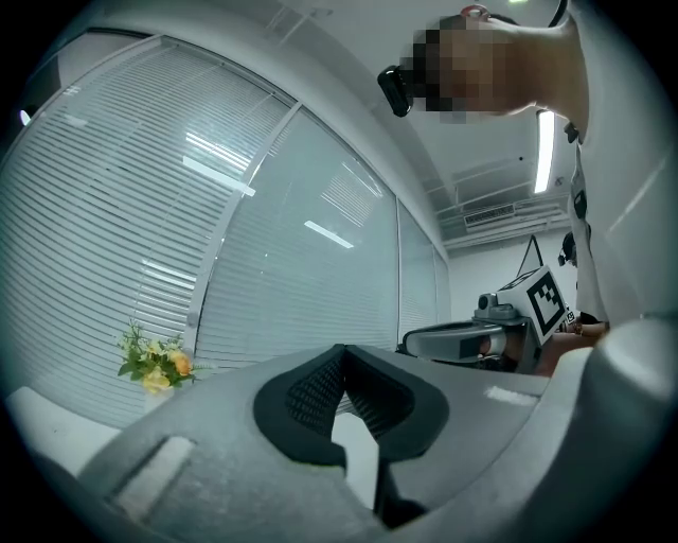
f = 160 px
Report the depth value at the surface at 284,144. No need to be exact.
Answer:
64 centimetres
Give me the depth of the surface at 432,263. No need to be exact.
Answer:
196 centimetres
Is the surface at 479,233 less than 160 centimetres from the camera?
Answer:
no
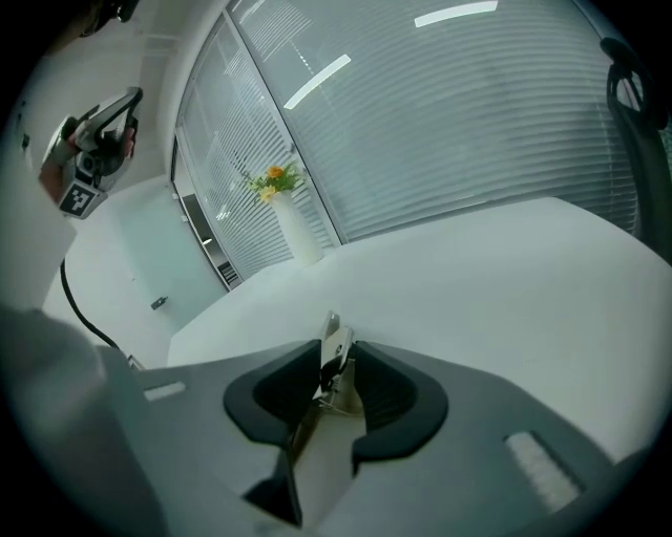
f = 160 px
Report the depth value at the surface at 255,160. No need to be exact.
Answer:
58 centimetres
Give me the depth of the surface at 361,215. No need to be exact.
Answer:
50 centimetres
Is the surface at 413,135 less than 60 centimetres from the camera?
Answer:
yes
